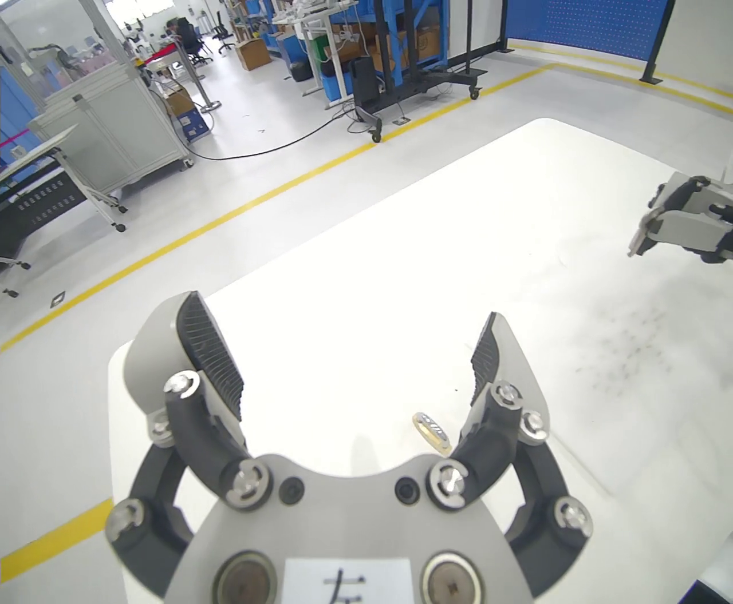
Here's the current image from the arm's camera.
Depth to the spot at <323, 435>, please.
The camera is 1.0 ft from the spot at <323, 435>.
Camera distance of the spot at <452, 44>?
The depth is 8.1 ft.
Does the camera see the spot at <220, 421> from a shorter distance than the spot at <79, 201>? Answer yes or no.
Yes
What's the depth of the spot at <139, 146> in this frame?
Around 7.6 ft.
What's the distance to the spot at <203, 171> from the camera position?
Estimated at 8.0 ft.
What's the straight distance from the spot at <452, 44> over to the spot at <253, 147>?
My estimate is 7.0 ft.
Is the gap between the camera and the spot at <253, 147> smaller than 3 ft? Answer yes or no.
No
